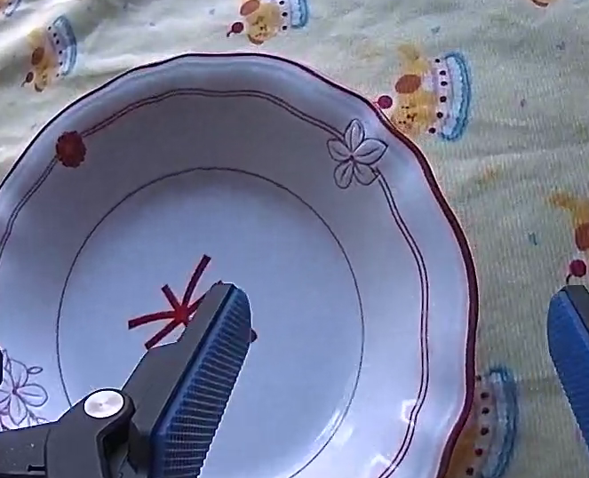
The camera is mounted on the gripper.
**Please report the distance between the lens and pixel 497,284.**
0.164 m.

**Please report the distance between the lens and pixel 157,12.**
0.235 m.

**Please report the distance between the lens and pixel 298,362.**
0.167 m.

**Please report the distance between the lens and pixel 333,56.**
0.203 m.

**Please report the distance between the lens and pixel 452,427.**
0.126 m.

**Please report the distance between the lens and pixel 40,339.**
0.189 m.

